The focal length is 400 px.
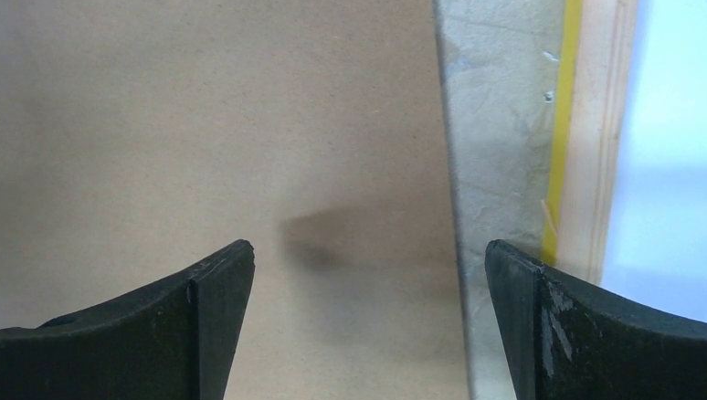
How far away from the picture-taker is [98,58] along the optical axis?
0.180 m

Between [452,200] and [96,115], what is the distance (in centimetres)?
16.3

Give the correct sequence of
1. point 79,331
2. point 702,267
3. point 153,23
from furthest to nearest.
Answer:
1. point 153,23
2. point 702,267
3. point 79,331

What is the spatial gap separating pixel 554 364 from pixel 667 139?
0.295ft

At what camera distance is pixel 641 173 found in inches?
5.14

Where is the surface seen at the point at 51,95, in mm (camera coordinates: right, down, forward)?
(-140, -48, 190)

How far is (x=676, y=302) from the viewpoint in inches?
5.28

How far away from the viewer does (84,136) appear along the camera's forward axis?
0.189m

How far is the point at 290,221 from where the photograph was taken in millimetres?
168

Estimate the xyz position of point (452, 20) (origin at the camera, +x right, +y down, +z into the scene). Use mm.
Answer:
(35, -63, 139)

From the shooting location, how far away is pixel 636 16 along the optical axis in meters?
0.123

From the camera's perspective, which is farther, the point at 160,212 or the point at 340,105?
the point at 160,212

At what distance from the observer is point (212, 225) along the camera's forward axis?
0.587ft

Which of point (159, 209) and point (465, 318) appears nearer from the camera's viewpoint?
point (465, 318)

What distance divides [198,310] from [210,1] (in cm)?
12.3

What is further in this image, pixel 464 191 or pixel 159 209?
pixel 159 209

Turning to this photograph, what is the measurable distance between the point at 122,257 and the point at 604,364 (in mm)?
201

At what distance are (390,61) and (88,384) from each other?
5.06 inches

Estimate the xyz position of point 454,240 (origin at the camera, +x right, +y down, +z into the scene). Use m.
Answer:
(0.039, 0.016, 0.152)

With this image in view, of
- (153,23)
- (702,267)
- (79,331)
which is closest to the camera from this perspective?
(79,331)

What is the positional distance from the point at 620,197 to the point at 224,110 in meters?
0.155

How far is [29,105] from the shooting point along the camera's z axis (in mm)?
194

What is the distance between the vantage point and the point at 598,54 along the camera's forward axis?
0.420 feet
